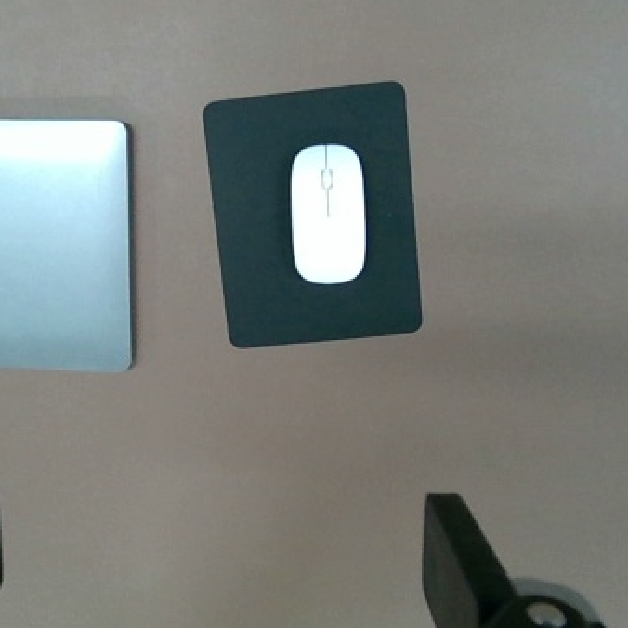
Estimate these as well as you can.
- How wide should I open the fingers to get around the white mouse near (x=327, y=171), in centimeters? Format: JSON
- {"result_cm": 5.8}
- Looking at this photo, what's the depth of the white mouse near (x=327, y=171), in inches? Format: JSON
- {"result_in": 22.5}
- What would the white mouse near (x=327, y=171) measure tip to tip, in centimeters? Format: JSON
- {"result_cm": 11.0}
